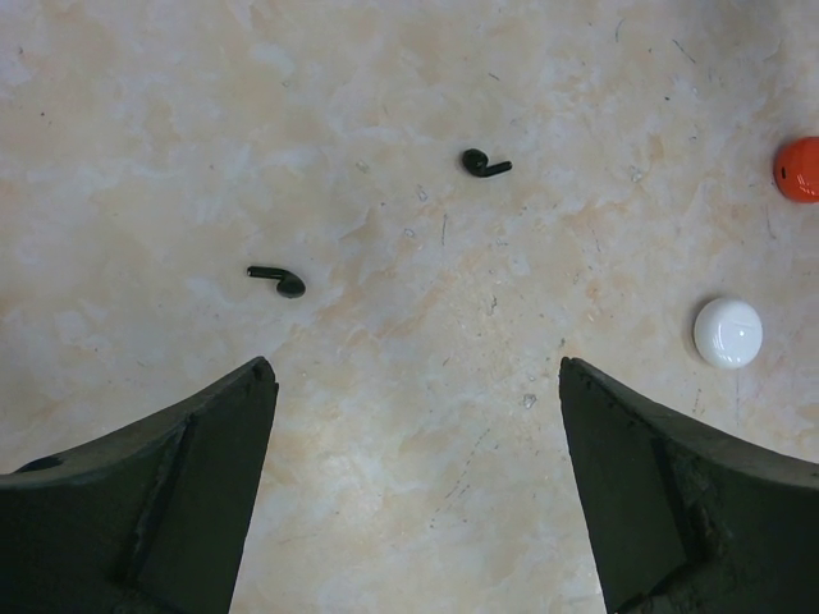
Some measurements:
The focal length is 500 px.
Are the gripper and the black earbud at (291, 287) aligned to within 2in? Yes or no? no
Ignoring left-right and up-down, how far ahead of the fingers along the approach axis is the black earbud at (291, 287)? 4.1in
